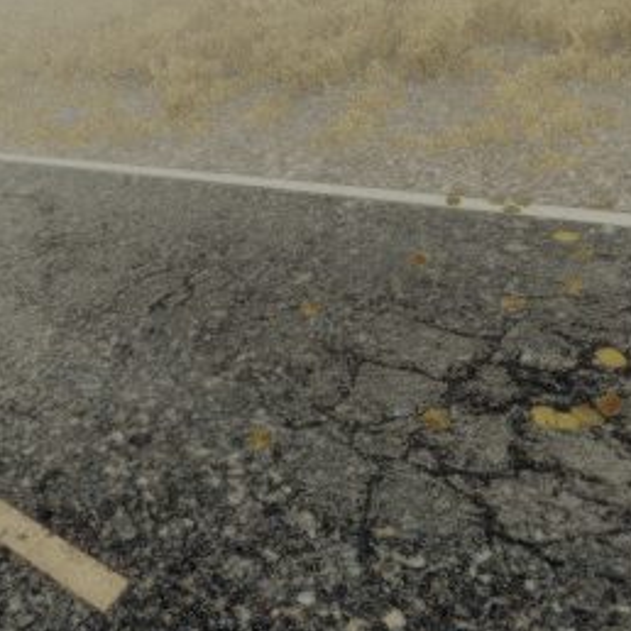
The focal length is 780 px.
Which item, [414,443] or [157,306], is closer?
[414,443]

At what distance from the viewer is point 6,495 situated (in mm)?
4406

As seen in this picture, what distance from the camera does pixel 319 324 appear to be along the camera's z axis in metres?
5.06

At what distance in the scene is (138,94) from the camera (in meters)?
10.1

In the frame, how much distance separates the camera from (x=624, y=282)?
15.9 ft

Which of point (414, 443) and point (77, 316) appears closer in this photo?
point (414, 443)

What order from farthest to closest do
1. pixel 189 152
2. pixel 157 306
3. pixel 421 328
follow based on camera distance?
pixel 189 152
pixel 157 306
pixel 421 328

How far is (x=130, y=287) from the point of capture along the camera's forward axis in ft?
19.3

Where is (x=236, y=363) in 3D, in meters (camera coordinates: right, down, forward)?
(-0.51, 0.27, 4.91)

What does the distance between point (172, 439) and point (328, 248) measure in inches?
76.8

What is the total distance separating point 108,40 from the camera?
10.6 m

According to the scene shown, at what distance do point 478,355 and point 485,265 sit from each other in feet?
2.86

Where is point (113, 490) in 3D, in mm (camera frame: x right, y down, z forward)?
(-1101, 918, 4283)

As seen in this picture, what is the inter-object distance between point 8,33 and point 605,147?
38.8 feet

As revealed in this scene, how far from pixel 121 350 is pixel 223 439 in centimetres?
122

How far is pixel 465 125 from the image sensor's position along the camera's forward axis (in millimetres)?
7204

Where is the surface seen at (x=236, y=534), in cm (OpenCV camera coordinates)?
(-41, 101, 393)

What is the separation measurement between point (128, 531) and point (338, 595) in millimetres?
1125

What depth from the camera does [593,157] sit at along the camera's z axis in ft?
20.7

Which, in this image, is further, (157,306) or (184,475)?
(157,306)

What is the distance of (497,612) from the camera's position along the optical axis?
3423 millimetres

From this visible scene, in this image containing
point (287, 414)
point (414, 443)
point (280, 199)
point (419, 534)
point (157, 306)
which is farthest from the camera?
point (280, 199)

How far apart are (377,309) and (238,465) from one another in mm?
1406
